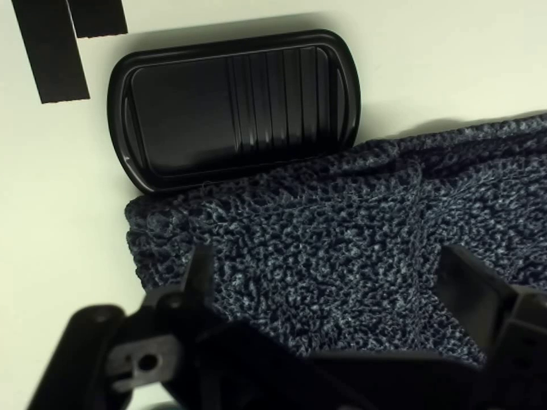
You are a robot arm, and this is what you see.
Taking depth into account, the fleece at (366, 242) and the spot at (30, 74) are 0.397 m apart.
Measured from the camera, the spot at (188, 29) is 0.424 m away.
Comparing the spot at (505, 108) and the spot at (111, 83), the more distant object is the spot at (505, 108).
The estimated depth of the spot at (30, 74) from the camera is 0.418 m.
